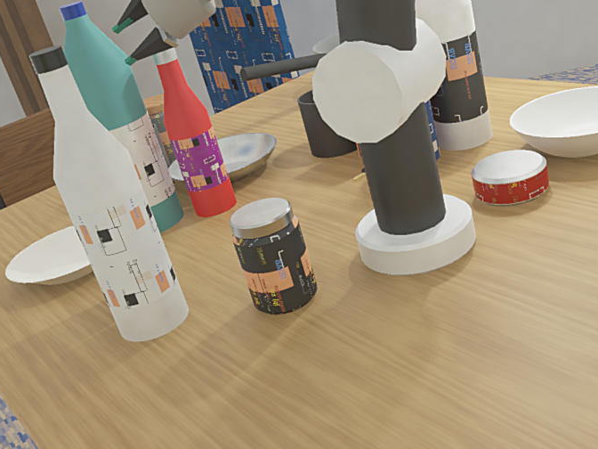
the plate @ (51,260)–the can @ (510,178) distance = 62.0cm
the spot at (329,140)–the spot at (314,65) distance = 25.4cm
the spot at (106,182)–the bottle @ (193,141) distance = 29.3cm
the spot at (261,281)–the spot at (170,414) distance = 15.6cm
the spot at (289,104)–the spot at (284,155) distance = 27.9cm
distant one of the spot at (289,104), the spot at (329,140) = the spot at (289,104)
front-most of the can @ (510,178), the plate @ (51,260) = the can
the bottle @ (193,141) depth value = 100.9cm
